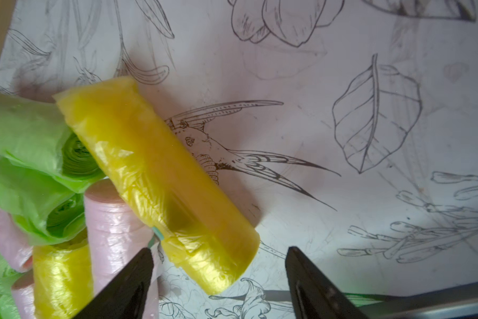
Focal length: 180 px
### Knock the yellow roll at [211, 240] into the green roll at [18, 129]: which way does the green roll at [18, 129] go on camera, right or left?
left

### In a copy of this image mirrored left-to-right, is the yellow roll at [211, 240] to the left or right of the pink roll at [8, 238]?
left

### A scanner reads this picture one horizontal line at a time, beginning with the top line. Which of the green roll at [18, 129] or the yellow roll at [211, 240] does it reach first?
the green roll

### If this photo were rotated 180 degrees, which side would the pink roll at [8, 238] be on, right or left?
right

### Is the gripper's horizontal pixel coordinate smaller or larger than the green roll at [18, 129]'s, when x is measured from the left edge of the camera image?
larger

